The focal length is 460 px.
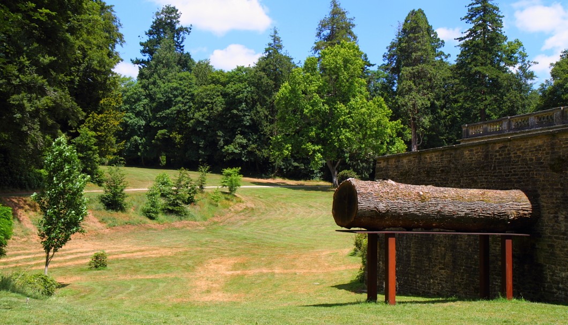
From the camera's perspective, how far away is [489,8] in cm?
4938

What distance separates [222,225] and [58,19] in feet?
62.4

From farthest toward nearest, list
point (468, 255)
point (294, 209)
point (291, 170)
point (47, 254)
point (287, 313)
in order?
point (291, 170) > point (294, 209) > point (47, 254) > point (468, 255) > point (287, 313)

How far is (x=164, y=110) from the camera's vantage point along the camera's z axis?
214 ft

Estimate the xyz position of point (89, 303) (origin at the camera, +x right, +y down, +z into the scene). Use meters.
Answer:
(-6.22, 4.50, 14.80)

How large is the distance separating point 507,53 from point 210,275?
4429cm

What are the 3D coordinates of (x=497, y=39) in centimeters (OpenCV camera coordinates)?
(2240, -1296, 4872)

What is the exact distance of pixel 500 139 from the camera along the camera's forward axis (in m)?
12.7

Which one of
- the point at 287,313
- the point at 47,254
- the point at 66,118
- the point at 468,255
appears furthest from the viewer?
the point at 66,118

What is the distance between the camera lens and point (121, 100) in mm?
39469

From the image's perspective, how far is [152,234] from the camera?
98.6ft

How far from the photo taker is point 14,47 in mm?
21734

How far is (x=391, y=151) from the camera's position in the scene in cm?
4938

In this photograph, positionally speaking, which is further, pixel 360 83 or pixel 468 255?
pixel 360 83

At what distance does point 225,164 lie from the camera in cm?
6225

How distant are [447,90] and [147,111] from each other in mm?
40713

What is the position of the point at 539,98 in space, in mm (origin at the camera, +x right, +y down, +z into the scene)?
(27179, -6788, 49312)

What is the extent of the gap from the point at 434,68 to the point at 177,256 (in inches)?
1729

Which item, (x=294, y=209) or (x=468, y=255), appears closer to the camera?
(x=468, y=255)

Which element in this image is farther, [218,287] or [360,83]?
[360,83]

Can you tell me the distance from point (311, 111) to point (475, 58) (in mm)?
18111

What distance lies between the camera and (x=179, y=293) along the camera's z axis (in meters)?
16.5

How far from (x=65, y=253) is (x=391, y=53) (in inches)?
1963
